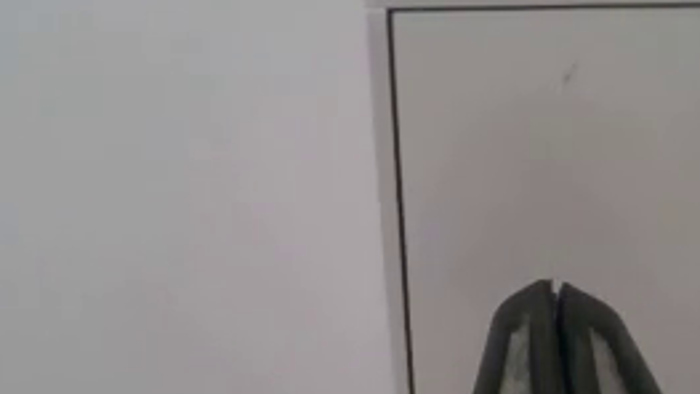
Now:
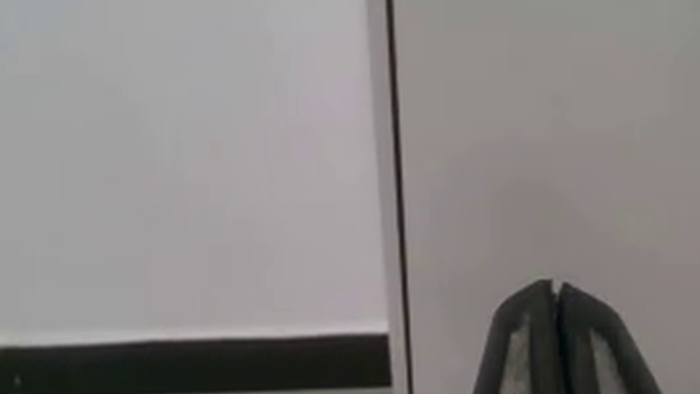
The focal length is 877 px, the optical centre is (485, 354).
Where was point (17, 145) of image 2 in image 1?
[98, 350]
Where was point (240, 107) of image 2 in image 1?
[283, 322]
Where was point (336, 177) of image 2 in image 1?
[360, 368]
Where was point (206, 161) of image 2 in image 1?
[253, 358]
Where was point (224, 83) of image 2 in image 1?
[270, 306]
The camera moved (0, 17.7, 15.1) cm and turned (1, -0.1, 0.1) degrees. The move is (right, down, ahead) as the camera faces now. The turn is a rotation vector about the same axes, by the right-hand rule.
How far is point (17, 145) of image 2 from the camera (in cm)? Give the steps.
Match in image 1: (98, 350)
Lens distortion: small
Corrected for the turn = (98, 350) rotated by (-1, 0.1, -0.1) degrees = (100, 366)
Parallax in y = 366 - 145 = 221 px
Pixels from centre = 366 - 354 = 12 px
Depth = (focal length * move down - pixels from centre * move ahead) / parallax = (877 * 17.7 - 12 * 15.1) / 221 = (15522.9 - 181.2) / 221 = 15341.7 / 221 = 69.4 cm
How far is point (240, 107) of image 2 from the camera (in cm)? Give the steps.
Match in image 1: (283, 322)
Lens distortion: small
Corrected for the turn = (283, 322) rotated by (-1, 0.1, -0.1) degrees = (285, 338)
Parallax in y = 338 - 107 = 231 px
Pixels from centre = 338 - 354 = -16 px
Depth = (focal length * move down - pixels from centre * move ahead) / parallax = (877 * 17.7 - (-16) * 15.1) / 231 = (15522.9 - (-241.6)) / 231 = 15764.5 / 231 = 68.2 cm
